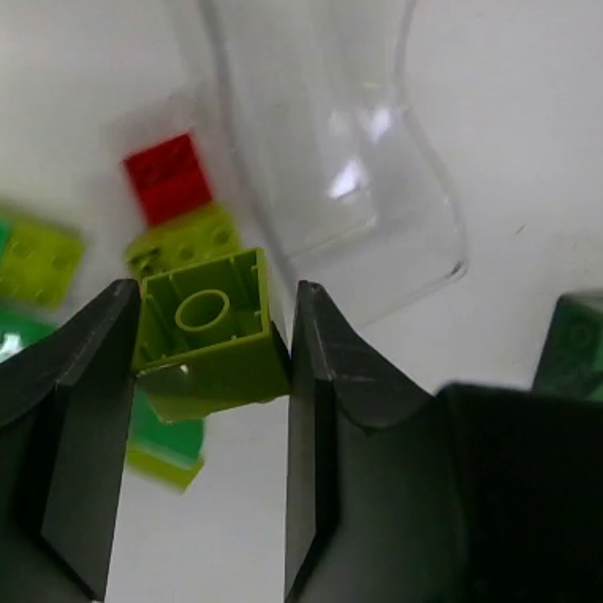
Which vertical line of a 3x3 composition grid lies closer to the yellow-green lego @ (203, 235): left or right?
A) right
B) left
B) left
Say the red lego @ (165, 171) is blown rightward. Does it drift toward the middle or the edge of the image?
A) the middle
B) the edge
A) the middle
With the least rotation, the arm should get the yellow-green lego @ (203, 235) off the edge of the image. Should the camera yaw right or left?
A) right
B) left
A) right
